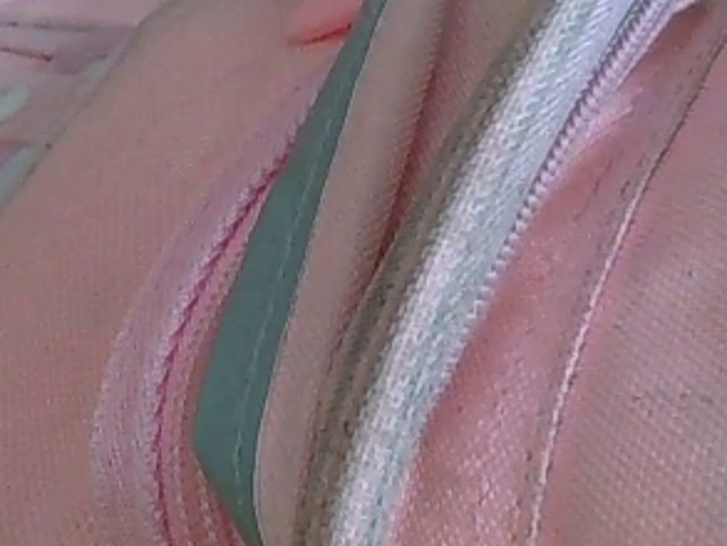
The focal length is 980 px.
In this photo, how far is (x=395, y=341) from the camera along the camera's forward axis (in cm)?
8.8

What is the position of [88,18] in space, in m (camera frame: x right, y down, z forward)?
(-0.120, -0.111, 0.419)

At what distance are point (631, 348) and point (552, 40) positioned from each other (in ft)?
0.120

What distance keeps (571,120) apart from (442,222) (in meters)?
0.019

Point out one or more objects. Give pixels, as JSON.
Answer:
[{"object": "silver strip", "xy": [284, 259]}]

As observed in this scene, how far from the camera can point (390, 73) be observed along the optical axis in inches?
4.60

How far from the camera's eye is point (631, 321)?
116 millimetres

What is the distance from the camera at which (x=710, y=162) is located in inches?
4.90

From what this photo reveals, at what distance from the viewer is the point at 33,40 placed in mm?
404

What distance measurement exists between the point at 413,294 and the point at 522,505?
31mm

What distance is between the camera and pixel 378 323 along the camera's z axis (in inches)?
3.54

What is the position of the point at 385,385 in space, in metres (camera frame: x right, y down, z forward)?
(0.002, 0.010, 0.086)

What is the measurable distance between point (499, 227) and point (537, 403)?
0.027m

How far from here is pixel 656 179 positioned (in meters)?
0.125

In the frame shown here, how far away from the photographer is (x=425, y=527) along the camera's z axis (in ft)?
0.342
